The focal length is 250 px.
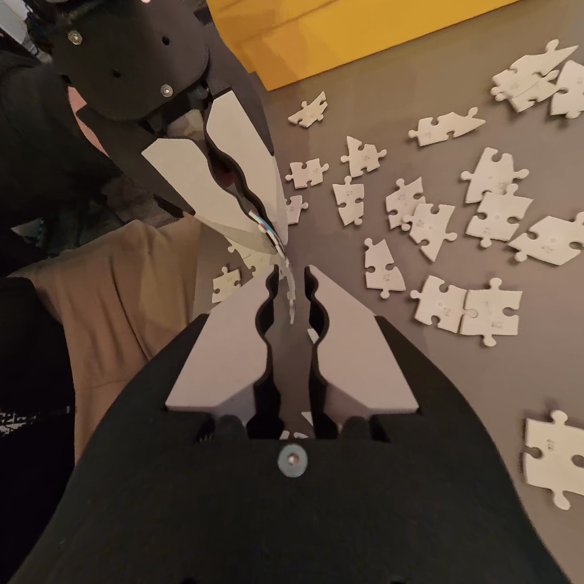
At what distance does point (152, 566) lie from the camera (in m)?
0.037

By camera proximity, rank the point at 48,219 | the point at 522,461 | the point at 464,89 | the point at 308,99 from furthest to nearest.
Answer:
the point at 48,219
the point at 308,99
the point at 464,89
the point at 522,461

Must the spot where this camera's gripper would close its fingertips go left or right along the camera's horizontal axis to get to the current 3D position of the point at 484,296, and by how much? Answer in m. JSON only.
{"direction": "right", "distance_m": 0.115}

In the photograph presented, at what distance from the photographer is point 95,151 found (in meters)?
0.221

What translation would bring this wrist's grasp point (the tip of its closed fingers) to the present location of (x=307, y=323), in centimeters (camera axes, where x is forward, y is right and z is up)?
(3.6, 1.1, -3.9)

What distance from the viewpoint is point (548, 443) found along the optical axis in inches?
4.84

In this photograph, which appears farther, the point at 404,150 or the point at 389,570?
the point at 404,150

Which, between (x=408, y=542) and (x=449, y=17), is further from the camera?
(x=449, y=17)

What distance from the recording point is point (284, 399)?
180 millimetres

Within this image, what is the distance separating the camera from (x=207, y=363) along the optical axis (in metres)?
0.075

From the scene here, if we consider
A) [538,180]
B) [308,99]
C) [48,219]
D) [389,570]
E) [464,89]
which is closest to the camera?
[389,570]

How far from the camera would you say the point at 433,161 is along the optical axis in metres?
0.184

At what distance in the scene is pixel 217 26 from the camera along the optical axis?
0.214 m

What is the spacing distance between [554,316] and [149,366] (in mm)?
199

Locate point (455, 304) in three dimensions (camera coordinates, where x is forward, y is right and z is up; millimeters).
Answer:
(154, 102, -8)

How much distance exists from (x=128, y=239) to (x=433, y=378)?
0.392 meters

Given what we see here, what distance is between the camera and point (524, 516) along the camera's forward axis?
4.6 cm

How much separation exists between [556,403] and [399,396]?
0.419ft

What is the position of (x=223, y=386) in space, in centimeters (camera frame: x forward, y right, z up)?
(6.8, -1.9, -2.6)

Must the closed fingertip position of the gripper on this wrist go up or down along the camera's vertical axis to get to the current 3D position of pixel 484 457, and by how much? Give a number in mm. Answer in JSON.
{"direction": "down", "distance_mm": 52}

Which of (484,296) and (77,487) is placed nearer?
(77,487)

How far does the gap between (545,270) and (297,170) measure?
7.64 inches

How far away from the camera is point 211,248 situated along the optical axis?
24.6 cm

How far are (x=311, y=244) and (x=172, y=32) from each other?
0.146 meters

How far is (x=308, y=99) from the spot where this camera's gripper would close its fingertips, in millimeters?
206

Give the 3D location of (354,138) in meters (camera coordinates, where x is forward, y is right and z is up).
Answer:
(0.216, 0.055, 0.135)
